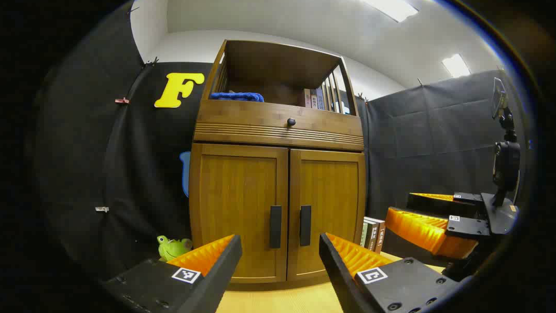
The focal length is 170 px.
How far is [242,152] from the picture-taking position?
0.35m

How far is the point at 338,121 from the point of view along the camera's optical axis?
16.23 inches

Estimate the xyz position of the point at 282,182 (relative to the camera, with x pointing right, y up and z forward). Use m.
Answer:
(0.011, -0.067, 0.362)

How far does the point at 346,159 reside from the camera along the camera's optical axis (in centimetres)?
40.3

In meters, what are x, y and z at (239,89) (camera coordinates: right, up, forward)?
(-0.168, 0.329, 0.652)

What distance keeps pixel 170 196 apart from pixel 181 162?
0.18 m

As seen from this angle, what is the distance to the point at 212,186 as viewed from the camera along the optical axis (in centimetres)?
32.7

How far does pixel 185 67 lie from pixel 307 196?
91.8cm

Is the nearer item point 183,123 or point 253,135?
point 253,135

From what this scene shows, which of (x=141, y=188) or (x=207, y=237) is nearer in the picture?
(x=207, y=237)

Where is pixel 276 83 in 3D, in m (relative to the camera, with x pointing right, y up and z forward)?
(-0.006, 0.380, 0.692)

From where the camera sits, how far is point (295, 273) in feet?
1.09

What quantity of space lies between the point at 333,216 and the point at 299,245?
0.12 metres

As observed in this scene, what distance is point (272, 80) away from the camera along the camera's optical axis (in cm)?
67.1

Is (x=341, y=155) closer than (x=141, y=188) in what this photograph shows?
Yes

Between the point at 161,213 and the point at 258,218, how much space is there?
55.2 centimetres

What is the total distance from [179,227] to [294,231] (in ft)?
1.79

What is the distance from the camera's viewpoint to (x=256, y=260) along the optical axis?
320mm

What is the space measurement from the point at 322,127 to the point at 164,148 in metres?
0.65

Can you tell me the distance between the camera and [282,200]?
355 mm

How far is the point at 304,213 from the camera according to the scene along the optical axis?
1.152 ft
